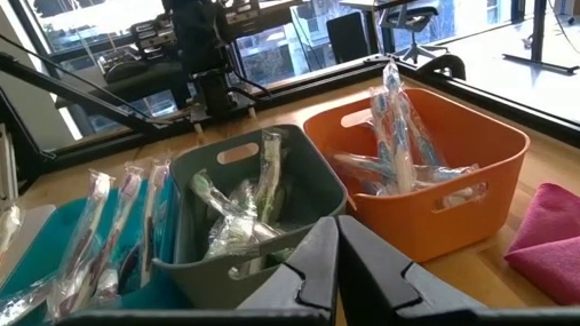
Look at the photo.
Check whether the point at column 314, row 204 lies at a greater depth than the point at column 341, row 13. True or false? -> false
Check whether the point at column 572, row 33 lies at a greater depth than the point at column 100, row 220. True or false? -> true
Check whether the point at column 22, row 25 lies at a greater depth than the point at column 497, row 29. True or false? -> false
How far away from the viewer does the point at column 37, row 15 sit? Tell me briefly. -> 3.12 meters from the camera.
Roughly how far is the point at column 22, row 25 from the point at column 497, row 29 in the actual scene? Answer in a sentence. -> The distance is about 4.50 meters.
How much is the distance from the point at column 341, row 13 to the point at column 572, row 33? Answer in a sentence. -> They're about 2.24 meters apart.
